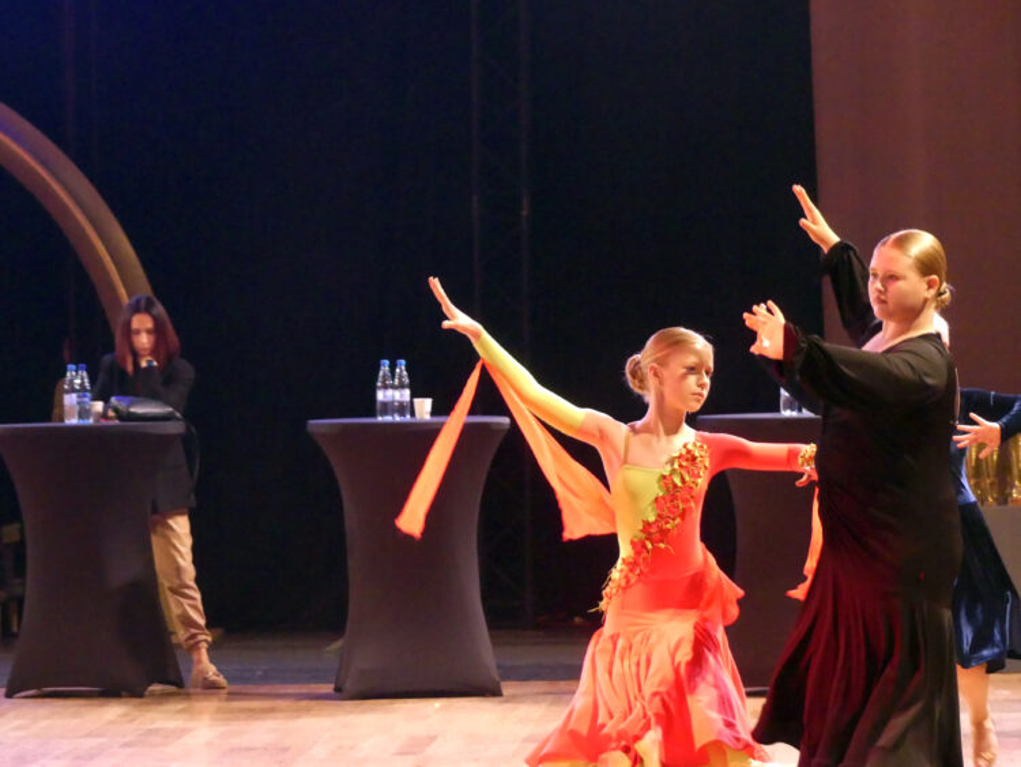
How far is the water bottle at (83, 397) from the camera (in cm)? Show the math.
Edges: (82, 363), (85, 422)
True size ≈ 23.6 cm
Apparent size = √((85 − 82)² + (422 − 363)²) = 59 px
Focal length ≈ 5880 px
Distance from the camera = focal length × true size / apparent size = 5880 × 23.6 / 59 = 2352.0 cm
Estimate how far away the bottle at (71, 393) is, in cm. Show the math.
Edges: (69, 364), (70, 423)
True size ≈ 23.8 cm
Apparent size = √((70 − 69)² + (423 − 364)²) = 59 px
Distance from the camera = focal length × true size / apparent size = 5880 × 23.8 / 59 = 2371.9 cm
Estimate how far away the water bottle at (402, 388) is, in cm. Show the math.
Edges: (402, 359), (402, 419)
True size ≈ 23.7 cm
Apparent size = 419 − 359 = 60 px
Distance from the camera = focal length × true size / apparent size = 5880 × 23.7 / 60 = 2322.6 cm
